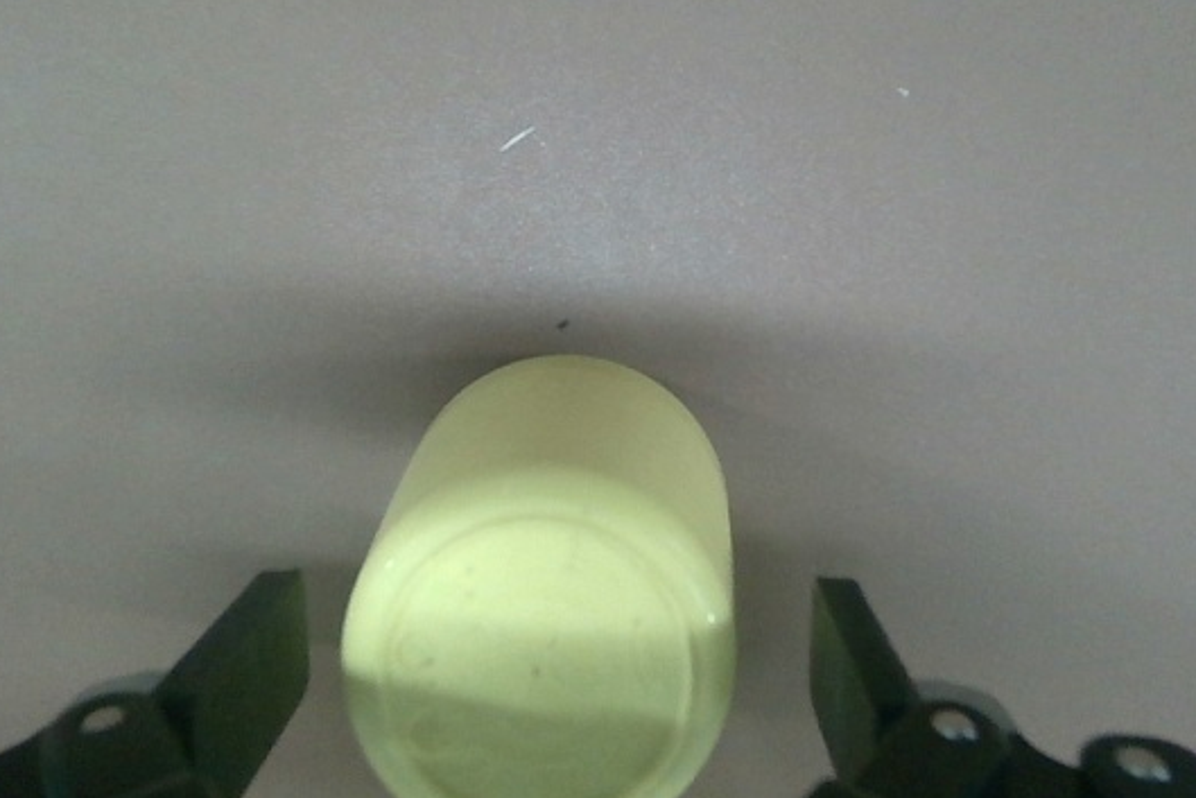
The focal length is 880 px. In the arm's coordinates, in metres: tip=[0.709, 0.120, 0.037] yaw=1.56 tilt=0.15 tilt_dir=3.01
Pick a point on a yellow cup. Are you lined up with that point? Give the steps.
Yellow cup: at (541, 622)
Going straight down, the gripper lands at: (567, 600)
Error right in the image ≈ -0.002 m
Error up in the image ≈ 0.011 m (measured parallel to the ground, though from here the point appears below the landing spot)
Image right, in the arm's axes = (cos(yaw), sin(yaw)) = (cos(1.56), sin(1.56)) = (0.011, 1.000)
Image up, in the arm's axes = (-sin(yaw), cos(yaw)) = (-1.000, 0.011)
Move = error right × image right + error up × image up = -0.002 × (0.011, 1.000) + 0.011 × (-1.000, 0.011) = (-0.011, -0.002) m
Goal = tip + move = (0.709, 0.120) + (-0.011, -0.002) = (0.698, 0.118) m
Length of the move = √((-0.011)² + (-0.002)²) = 0.011 m
Lined up (within 0.02 m)? 0.011 < 0.02, so yes
